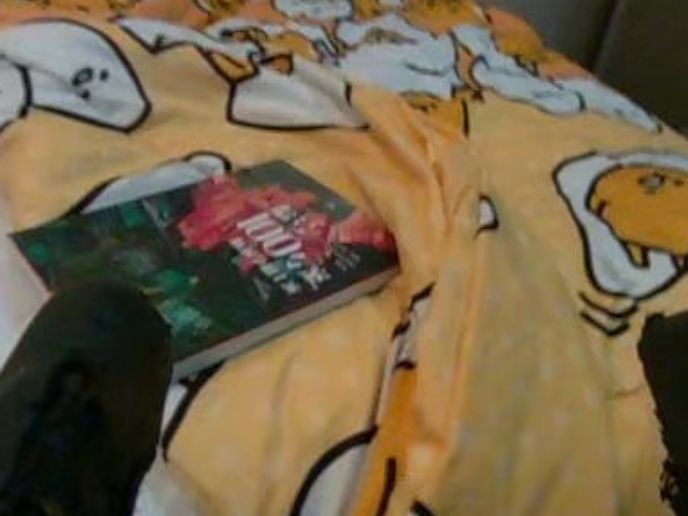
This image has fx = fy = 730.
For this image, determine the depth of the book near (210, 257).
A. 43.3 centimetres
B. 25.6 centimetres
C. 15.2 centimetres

A.

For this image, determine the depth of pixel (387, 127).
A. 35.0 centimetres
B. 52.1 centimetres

B.

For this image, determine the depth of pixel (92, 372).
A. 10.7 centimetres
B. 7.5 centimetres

B.

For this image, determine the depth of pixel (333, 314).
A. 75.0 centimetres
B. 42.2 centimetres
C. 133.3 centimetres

B.

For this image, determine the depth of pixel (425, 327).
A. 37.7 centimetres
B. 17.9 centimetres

A.

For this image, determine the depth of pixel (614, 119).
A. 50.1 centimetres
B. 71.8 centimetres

B.

